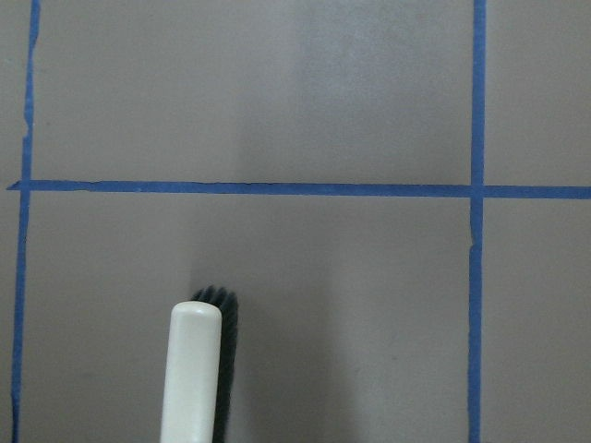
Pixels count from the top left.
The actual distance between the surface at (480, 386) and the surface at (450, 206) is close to 15 cm.
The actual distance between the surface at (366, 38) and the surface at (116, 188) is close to 25 cm.
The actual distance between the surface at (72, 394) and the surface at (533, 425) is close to 39 cm.
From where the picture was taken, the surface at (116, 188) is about 38 cm away.
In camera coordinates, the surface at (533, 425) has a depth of 34 cm.
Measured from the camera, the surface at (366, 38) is 36 cm away.
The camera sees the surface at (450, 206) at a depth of 35 cm.
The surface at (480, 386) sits 34 cm from the camera.
